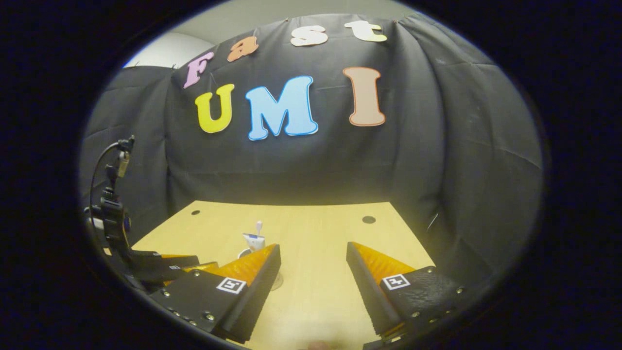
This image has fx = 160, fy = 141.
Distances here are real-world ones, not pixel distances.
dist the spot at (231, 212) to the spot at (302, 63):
0.853 meters
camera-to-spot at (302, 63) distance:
0.528 meters
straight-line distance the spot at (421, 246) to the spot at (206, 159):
1.088 meters
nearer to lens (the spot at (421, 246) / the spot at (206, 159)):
the spot at (421, 246)
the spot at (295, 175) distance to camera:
0.698 meters
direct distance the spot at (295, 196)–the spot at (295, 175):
0.115 meters
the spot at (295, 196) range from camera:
0.729 meters
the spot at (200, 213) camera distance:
0.631 meters
